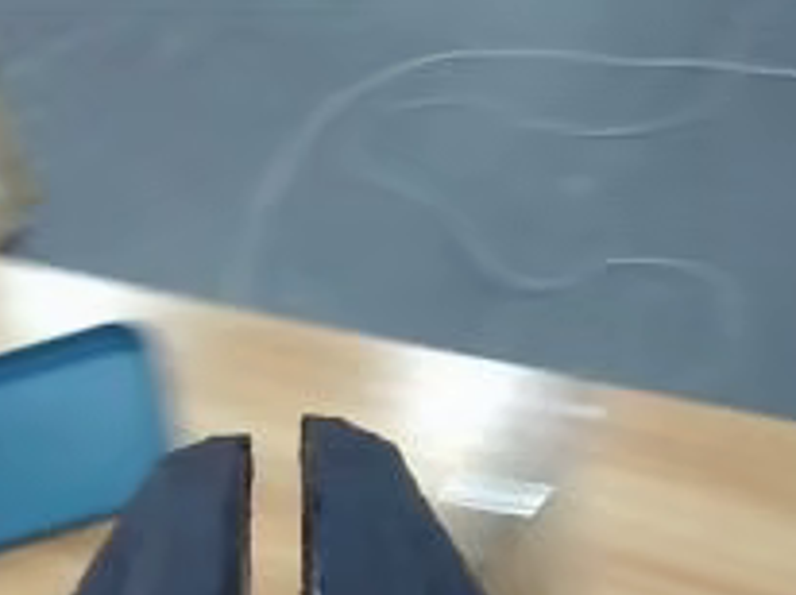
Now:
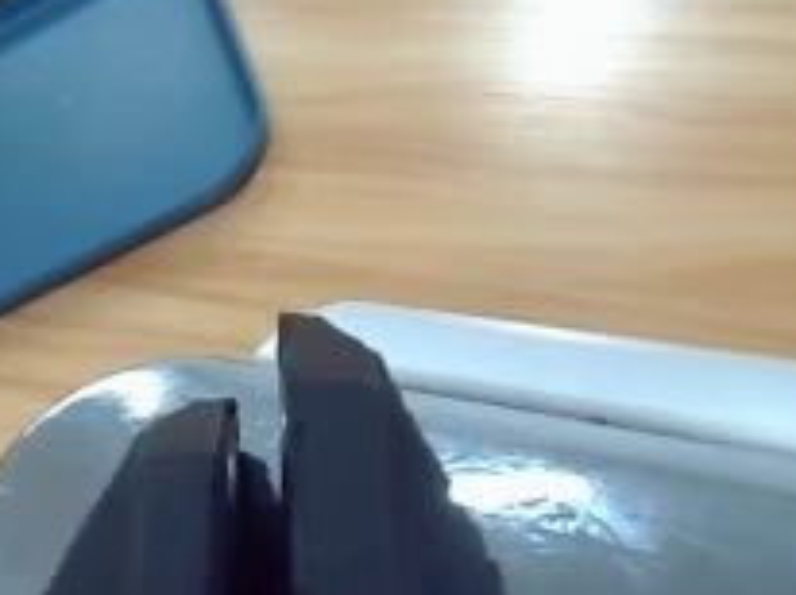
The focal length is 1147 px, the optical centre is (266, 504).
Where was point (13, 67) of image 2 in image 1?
[12, 397]
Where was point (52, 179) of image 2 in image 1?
[25, 477]
